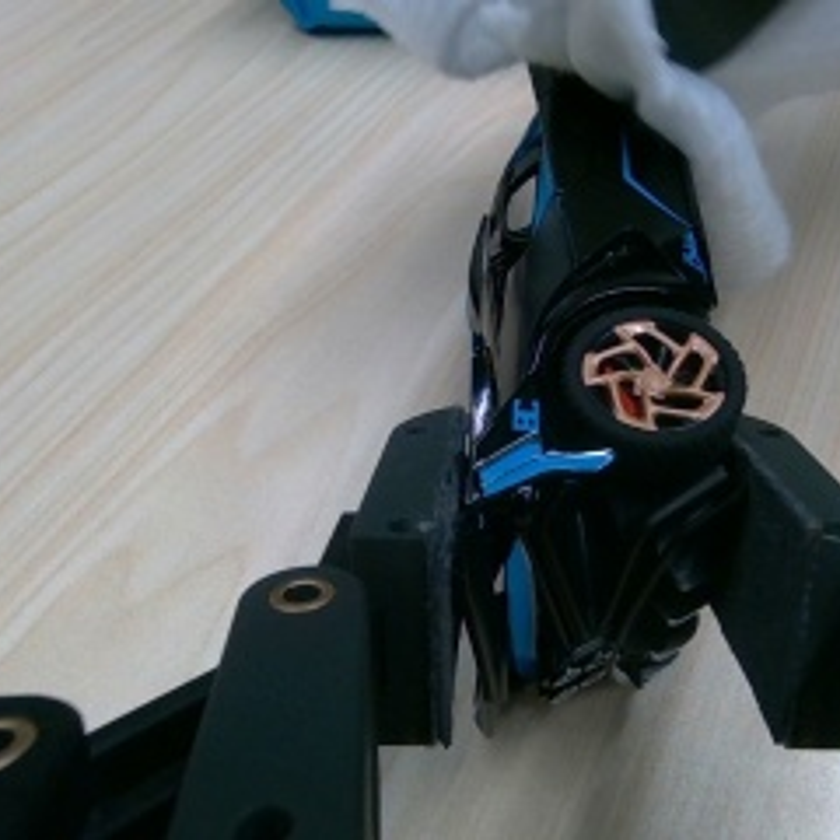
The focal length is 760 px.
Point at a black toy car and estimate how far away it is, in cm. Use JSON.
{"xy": [607, 376], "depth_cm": 7.7}
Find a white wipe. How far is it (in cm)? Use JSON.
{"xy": [813, 50], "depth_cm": 11.5}
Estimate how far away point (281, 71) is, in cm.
26.1
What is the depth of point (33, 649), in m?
0.14
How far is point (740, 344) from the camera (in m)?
0.18
